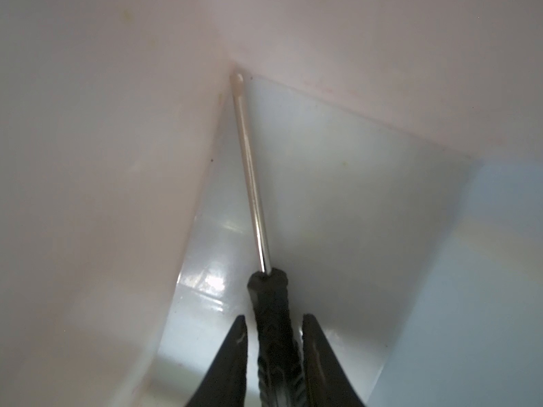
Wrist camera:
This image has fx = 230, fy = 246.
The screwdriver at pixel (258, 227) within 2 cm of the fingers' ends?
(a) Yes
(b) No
b
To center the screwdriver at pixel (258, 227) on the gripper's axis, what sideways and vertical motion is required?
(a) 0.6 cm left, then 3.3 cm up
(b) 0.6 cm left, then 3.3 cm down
a
